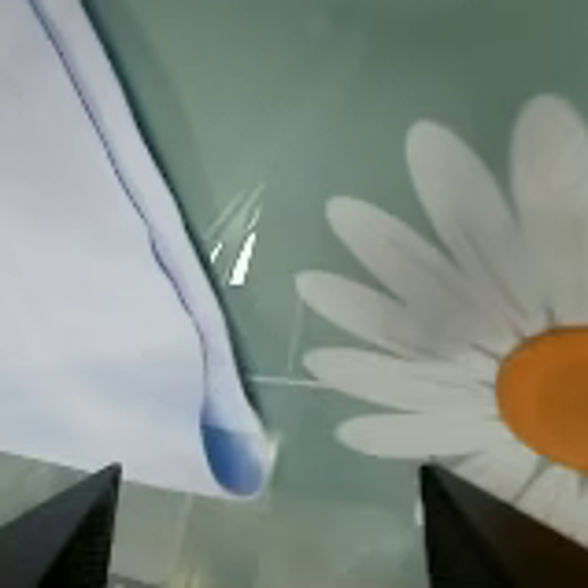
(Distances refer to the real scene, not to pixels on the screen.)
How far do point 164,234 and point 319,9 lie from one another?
2.44 inches

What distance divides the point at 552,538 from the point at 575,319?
0.129ft

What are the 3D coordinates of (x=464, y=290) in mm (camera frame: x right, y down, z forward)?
(30, -1, 153)

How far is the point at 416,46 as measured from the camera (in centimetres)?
12.9

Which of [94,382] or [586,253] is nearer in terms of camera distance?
[586,253]

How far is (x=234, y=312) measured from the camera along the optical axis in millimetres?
182

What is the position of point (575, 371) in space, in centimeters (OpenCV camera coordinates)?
(5.0, 1.4, 15.4)

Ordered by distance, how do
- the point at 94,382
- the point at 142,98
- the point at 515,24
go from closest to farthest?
the point at 515,24
the point at 142,98
the point at 94,382

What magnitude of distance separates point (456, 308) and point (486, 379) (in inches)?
0.68

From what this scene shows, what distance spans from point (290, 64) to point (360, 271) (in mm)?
41

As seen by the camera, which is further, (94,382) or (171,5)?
(94,382)

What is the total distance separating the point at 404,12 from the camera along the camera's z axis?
0.414 feet

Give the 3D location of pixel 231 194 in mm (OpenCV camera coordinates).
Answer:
(-12, -19, 161)

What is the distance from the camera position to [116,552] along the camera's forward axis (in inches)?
11.26

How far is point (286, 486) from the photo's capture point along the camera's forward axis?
0.217 m

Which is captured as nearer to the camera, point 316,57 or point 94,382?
point 316,57

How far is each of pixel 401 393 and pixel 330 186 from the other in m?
0.050

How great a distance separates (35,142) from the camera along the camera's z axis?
0.173m

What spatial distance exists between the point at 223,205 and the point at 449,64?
0.176 ft

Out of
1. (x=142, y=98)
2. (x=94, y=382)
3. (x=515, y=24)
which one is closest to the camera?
(x=515, y=24)

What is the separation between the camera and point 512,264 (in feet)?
0.476

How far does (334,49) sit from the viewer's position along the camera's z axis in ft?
0.440

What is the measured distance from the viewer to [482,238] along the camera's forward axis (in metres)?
0.144
